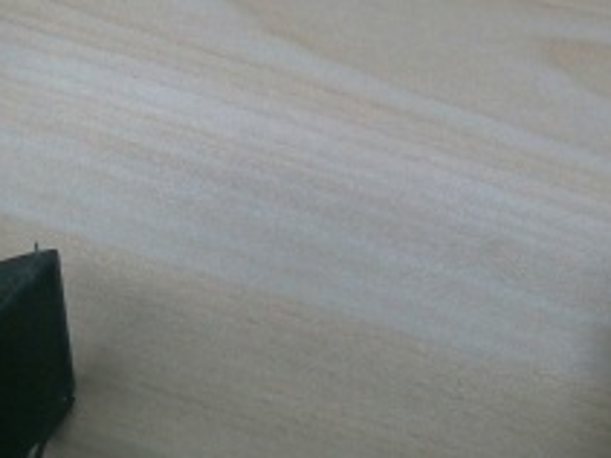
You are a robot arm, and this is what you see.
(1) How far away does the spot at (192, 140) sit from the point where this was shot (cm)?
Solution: ~11.9 centimetres
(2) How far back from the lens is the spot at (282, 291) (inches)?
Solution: ~4.2 inches
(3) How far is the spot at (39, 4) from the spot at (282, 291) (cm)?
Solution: ~8.3 centimetres
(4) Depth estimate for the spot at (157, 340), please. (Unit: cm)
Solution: ~10.3 centimetres
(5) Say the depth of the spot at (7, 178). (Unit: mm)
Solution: ~115 millimetres
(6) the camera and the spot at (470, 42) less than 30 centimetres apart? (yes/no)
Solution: yes
